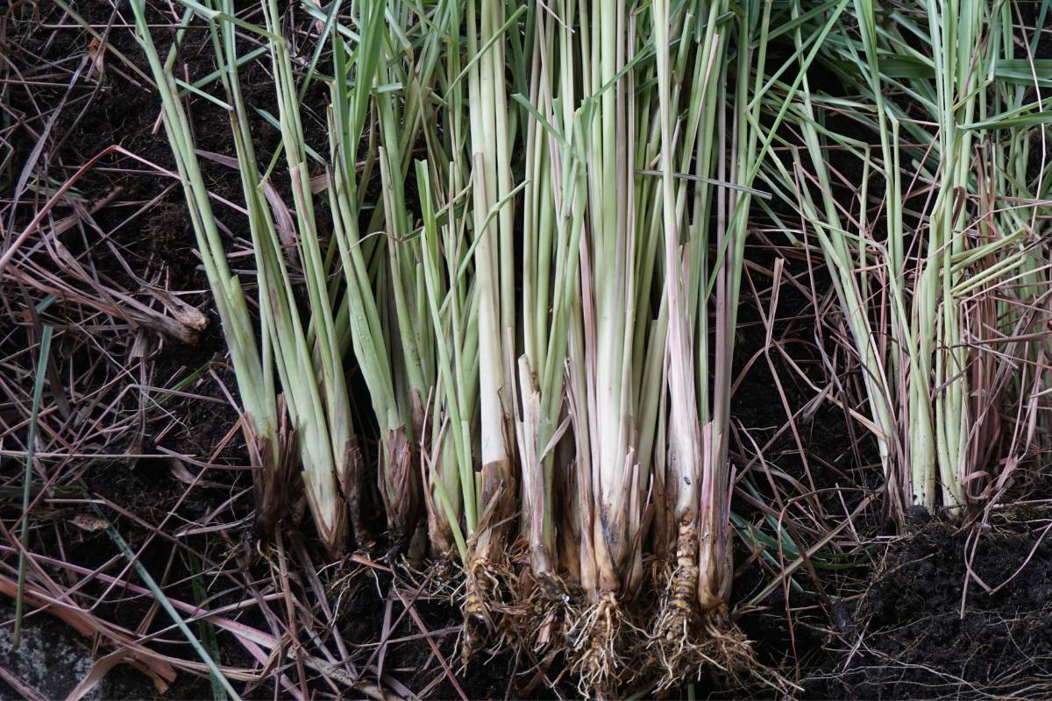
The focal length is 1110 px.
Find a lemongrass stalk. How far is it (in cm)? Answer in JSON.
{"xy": [362, 293], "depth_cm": 65.6}
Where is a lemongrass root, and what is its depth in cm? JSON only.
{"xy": [678, 615], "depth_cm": 61.5}
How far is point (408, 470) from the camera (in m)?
0.658
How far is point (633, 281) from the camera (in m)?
0.645
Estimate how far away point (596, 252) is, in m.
0.645
